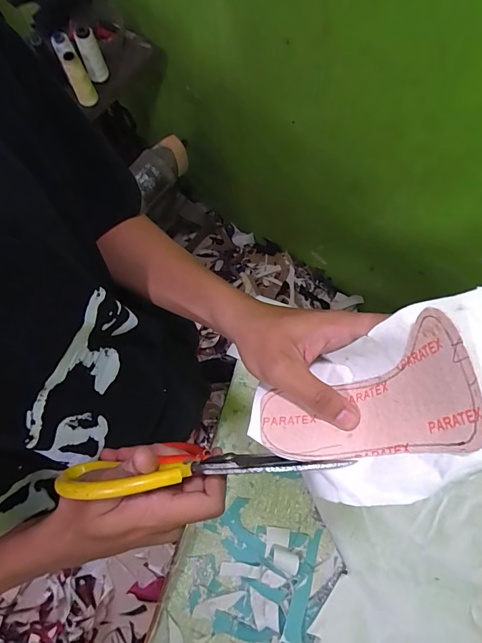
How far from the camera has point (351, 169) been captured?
3.051 ft

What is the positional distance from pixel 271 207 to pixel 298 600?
1.091m

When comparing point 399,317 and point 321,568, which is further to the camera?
point 321,568

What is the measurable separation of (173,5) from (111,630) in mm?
1793

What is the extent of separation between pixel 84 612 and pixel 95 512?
4.545 feet

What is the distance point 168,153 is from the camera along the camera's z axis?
1139mm

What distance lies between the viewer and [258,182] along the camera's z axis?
4.078ft

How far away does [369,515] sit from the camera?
672mm

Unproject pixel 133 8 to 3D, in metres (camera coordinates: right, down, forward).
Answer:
(-0.261, -0.760, 0.944)

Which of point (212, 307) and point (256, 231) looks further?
point (256, 231)

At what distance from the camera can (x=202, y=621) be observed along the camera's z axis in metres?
0.640

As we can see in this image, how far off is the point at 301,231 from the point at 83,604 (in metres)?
1.450

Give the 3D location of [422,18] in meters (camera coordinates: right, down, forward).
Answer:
(0.271, -0.454, 0.582)

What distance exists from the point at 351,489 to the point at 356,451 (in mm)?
23

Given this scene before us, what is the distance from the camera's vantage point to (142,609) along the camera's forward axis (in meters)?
1.308

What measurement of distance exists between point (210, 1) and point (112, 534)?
0.893 m

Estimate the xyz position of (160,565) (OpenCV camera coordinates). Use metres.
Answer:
(-0.273, 0.831, 1.324)

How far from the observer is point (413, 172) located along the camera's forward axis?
0.812 m

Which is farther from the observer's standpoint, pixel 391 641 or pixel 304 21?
pixel 304 21

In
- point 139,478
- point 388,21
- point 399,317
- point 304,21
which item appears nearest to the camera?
point 399,317

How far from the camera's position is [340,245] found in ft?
3.945

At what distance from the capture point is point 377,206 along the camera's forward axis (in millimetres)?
958

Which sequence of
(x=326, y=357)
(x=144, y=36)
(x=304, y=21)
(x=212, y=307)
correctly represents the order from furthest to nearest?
1. (x=144, y=36)
2. (x=304, y=21)
3. (x=212, y=307)
4. (x=326, y=357)
